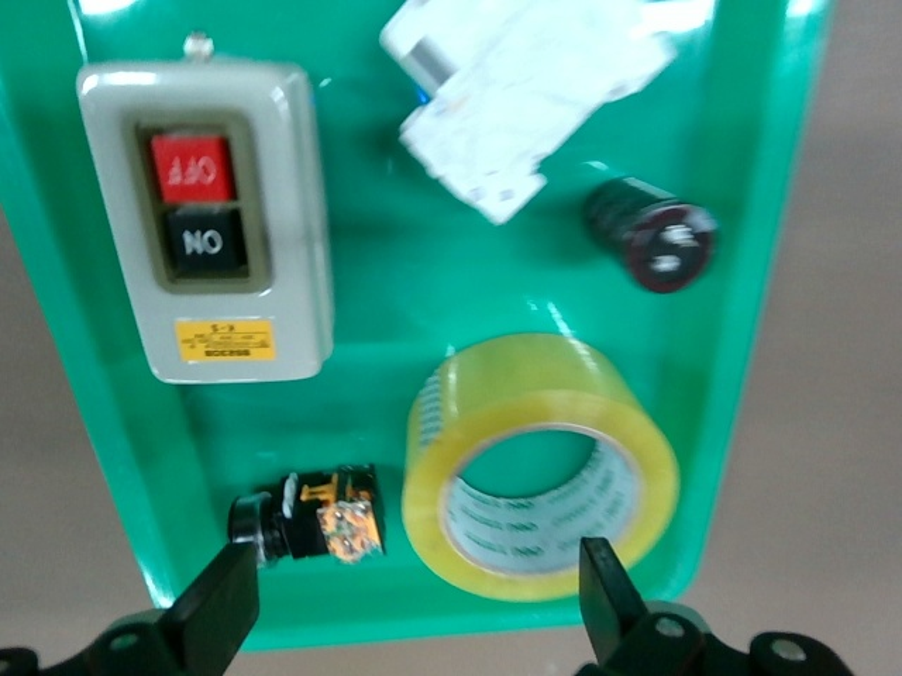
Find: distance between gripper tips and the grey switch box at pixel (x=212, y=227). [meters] 0.114 m.
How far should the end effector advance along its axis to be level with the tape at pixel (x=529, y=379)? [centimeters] That'd be 4.7 cm.
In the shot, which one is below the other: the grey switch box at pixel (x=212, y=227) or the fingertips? The fingertips appear below the grey switch box at pixel (x=212, y=227) in the shot.
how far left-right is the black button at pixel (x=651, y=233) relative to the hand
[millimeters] It comes to 72 mm to the right.
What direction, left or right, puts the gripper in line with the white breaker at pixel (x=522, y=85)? It's right for the white breaker at pixel (x=522, y=85).
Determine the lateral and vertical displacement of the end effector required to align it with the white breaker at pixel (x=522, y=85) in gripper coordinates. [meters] Move 0.030 m to the right and 0.140 m up.
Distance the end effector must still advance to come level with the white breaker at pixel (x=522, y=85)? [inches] Around 0.5 in forward.
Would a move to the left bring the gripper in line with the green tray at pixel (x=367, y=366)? Yes
